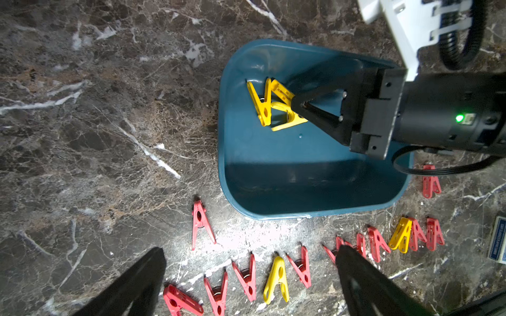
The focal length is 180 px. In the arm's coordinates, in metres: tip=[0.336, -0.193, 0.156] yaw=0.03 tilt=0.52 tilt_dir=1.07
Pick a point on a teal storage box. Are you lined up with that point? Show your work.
Teal storage box: pixel (287, 174)
Where the gripper would land: (218, 192)
Gap right in the image ≈ 0.097 m
Gap up in the image ≈ 0.018 m
Image right, in the arm's axes = (cos(yaw), sin(yaw)) = (cos(0.03), sin(0.03)) = (1.000, 0.030)
Image up, in the arm's axes = (-sin(yaw), cos(yaw)) = (-0.030, 1.000)
Move = gap right × image right + gap up × image up = 0.097 × (1.000, 0.030) + 0.018 × (-0.030, 1.000) = (0.096, 0.021) m
Target = tip + move = (0.336, -0.193) + (0.096, 0.021) = (0.432, -0.172) m
Distance to move = √(0.096² + 0.021²) = 0.098 m
Lined up (within 0.02 m)? 0.098 ≥ 0.02, so no
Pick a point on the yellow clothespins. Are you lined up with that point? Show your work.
Yellow clothespins: pixel (286, 122)
Where the gripper would land: (218, 192)
Gap right in the image ≈ 0.093 m
Gap up in the image ≈ 0.086 m
Image right, in the arm's axes = (cos(yaw), sin(yaw)) = (cos(0.03), sin(0.03)) = (1.000, 0.030)
Image up, in the arm's axes = (-sin(yaw), cos(yaw)) = (-0.030, 1.000)
Move = gap right × image right + gap up × image up = 0.093 × (1.000, 0.030) + 0.086 × (-0.030, 1.000) = (0.090, 0.089) m
Target = tip + move = (0.336, -0.193) + (0.090, 0.089) = (0.426, -0.104) m
Distance to move = √(0.090² + 0.089²) = 0.127 m
Lined up (within 0.02 m)? 0.127 ≥ 0.02, so no
